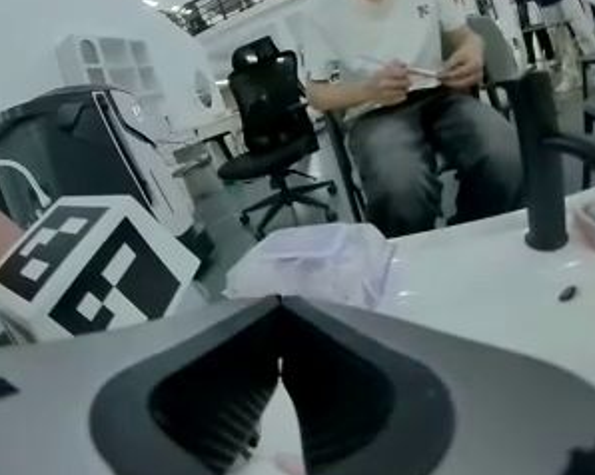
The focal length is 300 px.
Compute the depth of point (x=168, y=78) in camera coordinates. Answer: 315 cm or so.
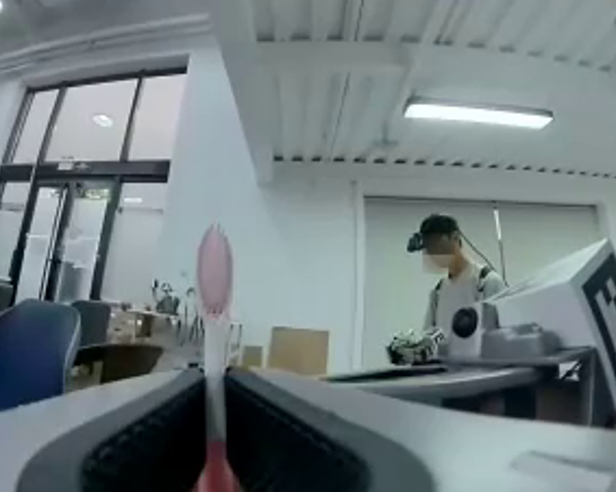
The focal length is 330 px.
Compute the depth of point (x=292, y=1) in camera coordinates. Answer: 162 cm or so.
